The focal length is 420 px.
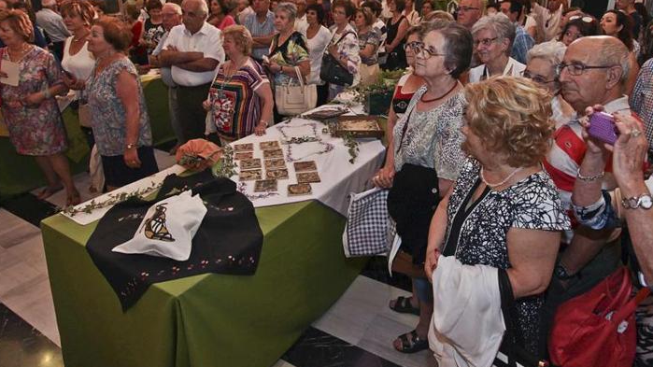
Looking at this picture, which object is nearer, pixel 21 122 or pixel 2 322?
pixel 2 322

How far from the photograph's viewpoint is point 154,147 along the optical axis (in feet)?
17.5

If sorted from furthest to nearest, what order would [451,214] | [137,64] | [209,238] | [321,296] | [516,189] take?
[137,64] > [321,296] > [209,238] > [451,214] > [516,189]

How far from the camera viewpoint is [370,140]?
2.88 meters

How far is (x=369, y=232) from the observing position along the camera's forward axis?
2.16 m

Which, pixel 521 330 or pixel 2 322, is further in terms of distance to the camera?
pixel 2 322

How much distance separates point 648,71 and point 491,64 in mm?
933

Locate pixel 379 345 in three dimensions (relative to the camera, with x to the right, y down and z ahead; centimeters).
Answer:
(30, 91, 235)

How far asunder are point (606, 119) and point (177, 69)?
3.74 m

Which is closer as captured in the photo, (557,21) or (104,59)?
(104,59)

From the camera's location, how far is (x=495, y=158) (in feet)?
4.03

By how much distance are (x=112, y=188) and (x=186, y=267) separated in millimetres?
1908

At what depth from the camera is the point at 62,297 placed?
202 cm

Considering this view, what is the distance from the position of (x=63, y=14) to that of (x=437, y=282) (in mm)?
3556

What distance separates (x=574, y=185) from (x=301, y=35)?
117 inches

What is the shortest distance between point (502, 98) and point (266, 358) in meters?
1.66

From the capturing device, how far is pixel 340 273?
2621mm

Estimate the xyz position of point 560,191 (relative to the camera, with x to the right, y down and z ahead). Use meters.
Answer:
(0.88, 0.03, 1.51)

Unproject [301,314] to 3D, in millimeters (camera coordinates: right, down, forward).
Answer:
(-130, 706, 2286)

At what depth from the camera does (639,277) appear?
109cm

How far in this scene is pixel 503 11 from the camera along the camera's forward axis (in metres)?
5.77

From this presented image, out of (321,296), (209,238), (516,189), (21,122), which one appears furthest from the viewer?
(21,122)

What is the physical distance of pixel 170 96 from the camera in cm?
441
